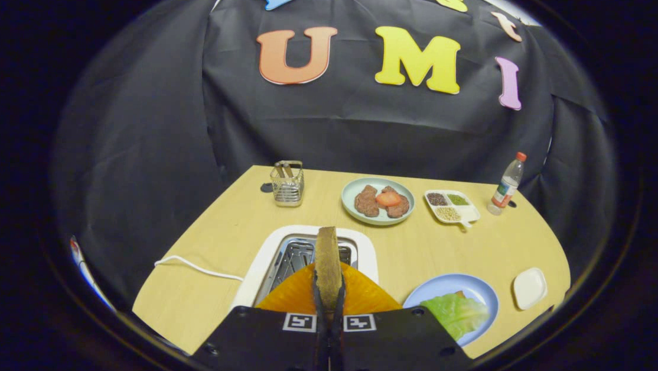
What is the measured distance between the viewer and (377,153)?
732 mm

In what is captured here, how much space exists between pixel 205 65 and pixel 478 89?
1.199 metres

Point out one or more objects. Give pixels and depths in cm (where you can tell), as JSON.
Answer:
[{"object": "wire holder", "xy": [287, 185]}, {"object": "wooden table", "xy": [213, 241], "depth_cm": 35.8}, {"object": "leafy greens", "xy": [455, 312]}, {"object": "white toaster", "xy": [367, 247]}, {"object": "small white dish", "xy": [529, 287]}, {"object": "red cap", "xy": [521, 157]}]

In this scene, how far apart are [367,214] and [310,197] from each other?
0.562 ft

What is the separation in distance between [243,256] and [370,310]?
1.106 feet

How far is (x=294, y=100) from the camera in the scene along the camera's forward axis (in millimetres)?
653

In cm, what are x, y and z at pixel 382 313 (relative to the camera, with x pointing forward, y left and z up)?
(6.4, -2.3, -6.7)

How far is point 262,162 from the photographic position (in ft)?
2.609

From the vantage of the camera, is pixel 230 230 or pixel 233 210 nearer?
pixel 230 230

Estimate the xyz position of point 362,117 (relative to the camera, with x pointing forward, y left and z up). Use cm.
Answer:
(66.8, -12.6, 29.3)

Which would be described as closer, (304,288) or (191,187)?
(304,288)

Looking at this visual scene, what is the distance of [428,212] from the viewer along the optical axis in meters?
0.469

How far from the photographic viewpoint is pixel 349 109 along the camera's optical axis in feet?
2.159

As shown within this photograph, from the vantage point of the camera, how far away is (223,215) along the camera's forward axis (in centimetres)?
44.6

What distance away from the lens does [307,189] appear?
0.577 metres

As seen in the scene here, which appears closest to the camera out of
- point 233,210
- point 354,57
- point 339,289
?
point 339,289

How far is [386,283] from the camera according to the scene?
286 millimetres

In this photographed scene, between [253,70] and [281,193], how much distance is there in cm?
59.4
